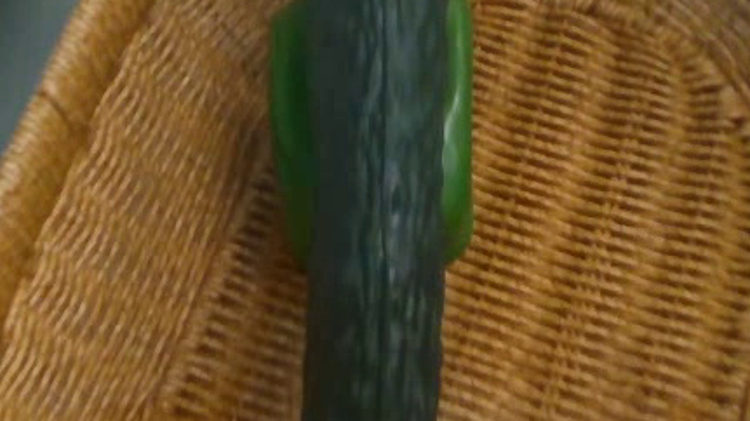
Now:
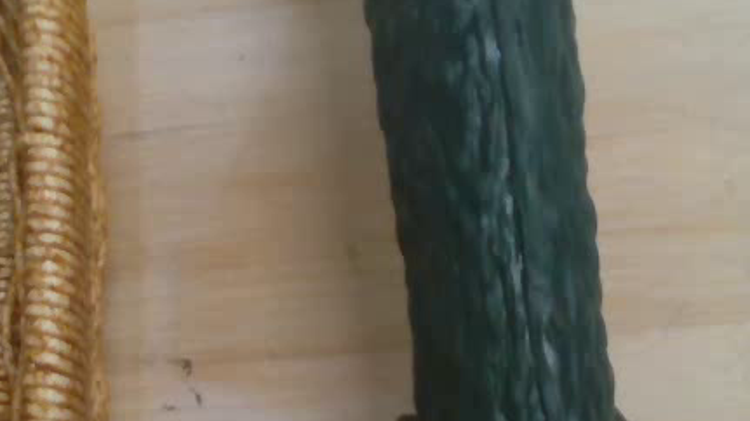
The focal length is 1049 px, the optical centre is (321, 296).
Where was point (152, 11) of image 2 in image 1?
out of view
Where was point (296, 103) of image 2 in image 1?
out of view
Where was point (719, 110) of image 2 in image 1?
out of view
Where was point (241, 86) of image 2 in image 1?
out of view
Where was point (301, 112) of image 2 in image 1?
out of view
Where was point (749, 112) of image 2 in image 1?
out of view
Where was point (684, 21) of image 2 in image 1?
out of view
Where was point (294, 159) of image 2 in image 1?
out of view
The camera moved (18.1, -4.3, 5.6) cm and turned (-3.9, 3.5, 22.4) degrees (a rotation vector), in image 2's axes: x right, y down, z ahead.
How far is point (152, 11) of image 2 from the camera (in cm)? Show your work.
In image 1: out of view, so can't triangulate
Depth by eye ≈ 28.0 cm
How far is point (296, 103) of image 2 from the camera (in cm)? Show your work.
In image 1: out of view, so can't triangulate
Depth by eye ≈ 26.6 cm
